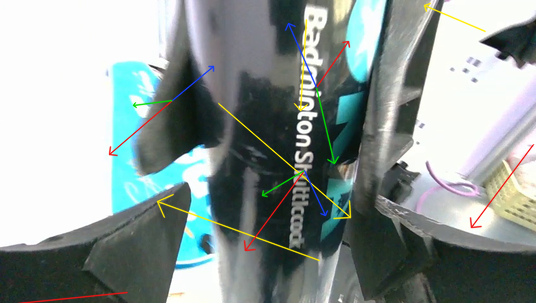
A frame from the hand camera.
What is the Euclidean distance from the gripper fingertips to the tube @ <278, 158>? 6.8cm
